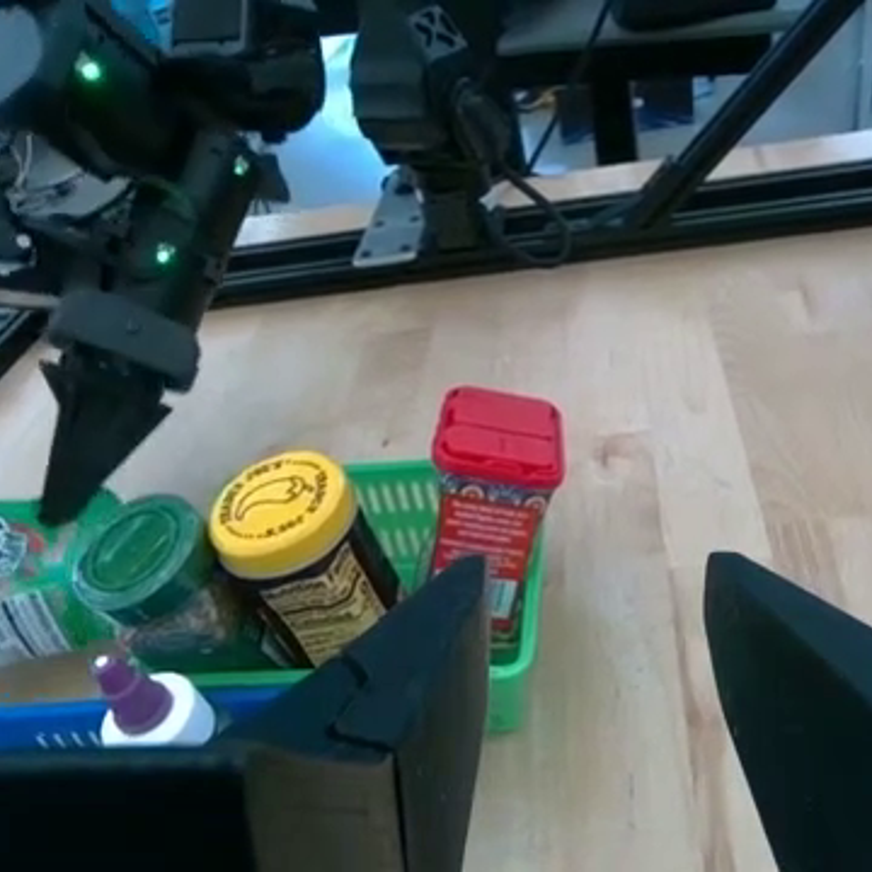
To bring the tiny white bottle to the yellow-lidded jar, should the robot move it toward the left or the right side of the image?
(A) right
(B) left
A
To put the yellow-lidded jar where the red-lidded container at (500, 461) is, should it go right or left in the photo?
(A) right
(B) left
A
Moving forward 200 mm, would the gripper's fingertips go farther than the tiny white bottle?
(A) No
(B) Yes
B
